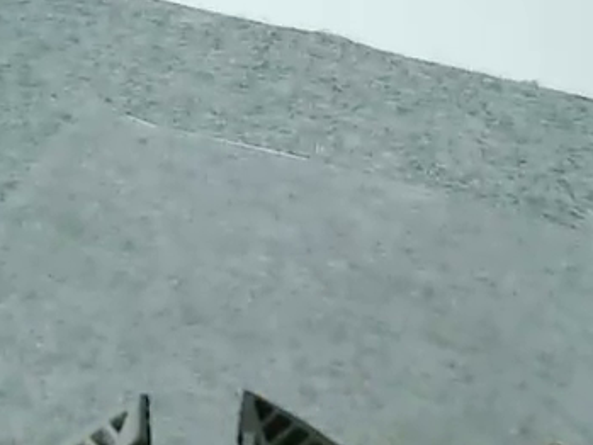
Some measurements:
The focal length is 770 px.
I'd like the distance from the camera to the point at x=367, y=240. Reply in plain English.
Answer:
Roughly 31.3 cm from the viewpoint.
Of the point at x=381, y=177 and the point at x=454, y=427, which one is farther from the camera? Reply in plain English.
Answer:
The point at x=381, y=177, it's more distant.
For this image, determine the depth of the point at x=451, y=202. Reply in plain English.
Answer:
That's 33.8 cm.
